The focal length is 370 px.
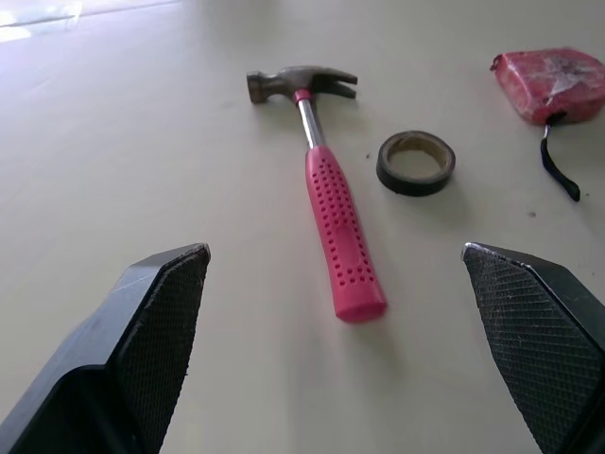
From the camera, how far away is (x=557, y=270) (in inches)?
2.89

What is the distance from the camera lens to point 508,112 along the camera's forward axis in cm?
23.6

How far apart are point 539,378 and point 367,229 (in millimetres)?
127

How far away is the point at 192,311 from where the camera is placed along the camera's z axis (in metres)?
0.090

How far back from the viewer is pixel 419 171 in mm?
212

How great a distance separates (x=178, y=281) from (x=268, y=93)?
194mm

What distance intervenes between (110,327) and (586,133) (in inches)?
10.65

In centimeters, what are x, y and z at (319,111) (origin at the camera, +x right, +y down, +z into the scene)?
(1.2, -7.5, 24.4)

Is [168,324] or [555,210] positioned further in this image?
[555,210]

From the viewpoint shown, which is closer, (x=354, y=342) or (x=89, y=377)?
(x=89, y=377)

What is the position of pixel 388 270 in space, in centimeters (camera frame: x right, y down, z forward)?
(4.2, 2.2, 18.0)

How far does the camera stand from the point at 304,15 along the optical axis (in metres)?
0.313

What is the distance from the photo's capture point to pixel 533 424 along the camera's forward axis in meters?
0.072

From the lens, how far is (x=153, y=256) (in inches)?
3.35

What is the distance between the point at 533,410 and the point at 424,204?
139 mm

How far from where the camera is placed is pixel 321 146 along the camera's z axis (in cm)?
21.0

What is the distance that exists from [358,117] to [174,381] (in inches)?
7.91

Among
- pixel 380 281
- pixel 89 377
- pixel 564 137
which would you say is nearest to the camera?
pixel 89 377

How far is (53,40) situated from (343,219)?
306 mm

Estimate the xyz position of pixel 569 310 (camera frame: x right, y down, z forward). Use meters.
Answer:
(0.046, 0.015, 0.063)

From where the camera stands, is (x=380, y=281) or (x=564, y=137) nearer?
(x=380, y=281)

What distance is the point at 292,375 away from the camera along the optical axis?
155mm

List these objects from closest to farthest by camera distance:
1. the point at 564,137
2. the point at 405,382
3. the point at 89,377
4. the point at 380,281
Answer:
1. the point at 89,377
2. the point at 405,382
3. the point at 380,281
4. the point at 564,137
